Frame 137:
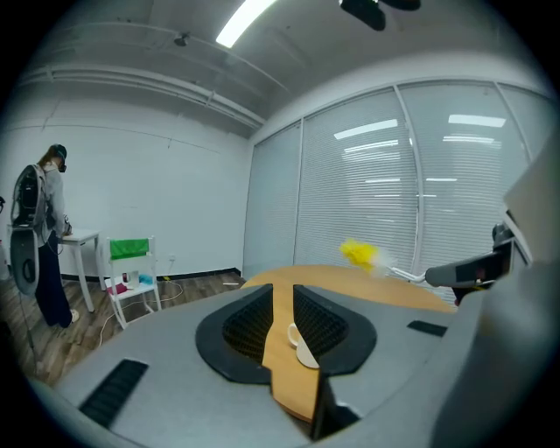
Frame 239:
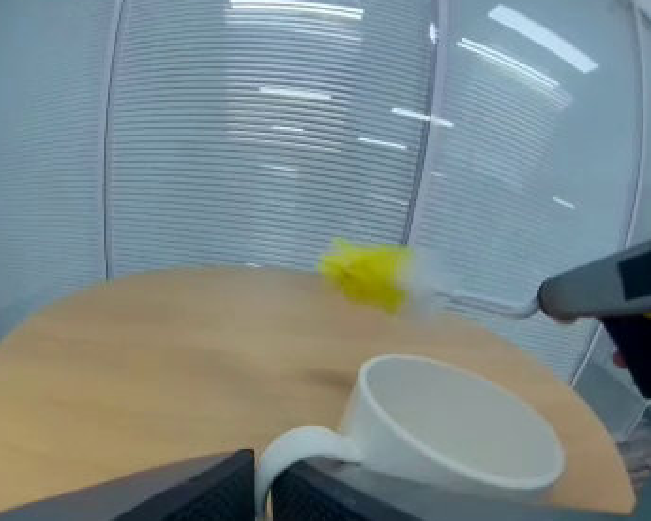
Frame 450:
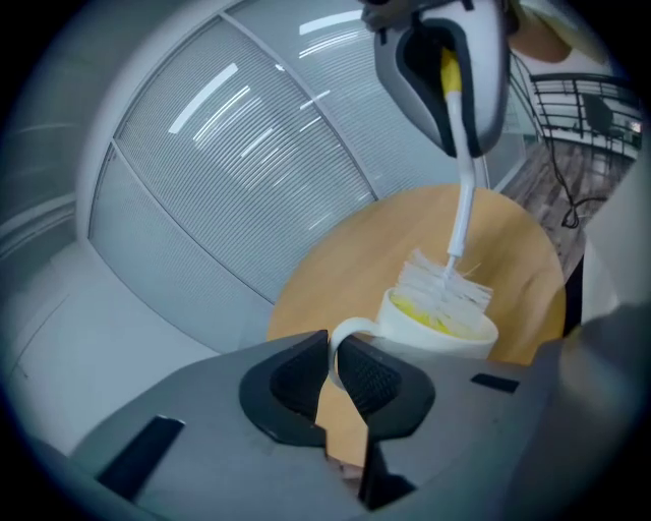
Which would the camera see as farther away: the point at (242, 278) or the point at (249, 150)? point at (242, 278)
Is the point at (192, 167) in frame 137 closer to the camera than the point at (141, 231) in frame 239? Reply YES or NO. NO
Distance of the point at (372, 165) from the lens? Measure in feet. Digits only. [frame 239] 3.0
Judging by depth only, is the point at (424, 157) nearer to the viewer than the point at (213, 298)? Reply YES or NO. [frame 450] YES
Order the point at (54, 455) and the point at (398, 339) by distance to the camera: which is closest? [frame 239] point at (54, 455)
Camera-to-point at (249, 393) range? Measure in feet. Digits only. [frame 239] 0.9
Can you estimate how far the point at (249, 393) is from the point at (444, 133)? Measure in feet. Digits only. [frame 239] 3.2
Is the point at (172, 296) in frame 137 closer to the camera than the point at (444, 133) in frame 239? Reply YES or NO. NO
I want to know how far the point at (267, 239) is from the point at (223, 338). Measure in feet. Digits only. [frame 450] 3.8
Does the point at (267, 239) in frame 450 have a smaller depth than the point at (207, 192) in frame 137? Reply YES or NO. YES
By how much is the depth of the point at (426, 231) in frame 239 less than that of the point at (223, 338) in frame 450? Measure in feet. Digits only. 0.9
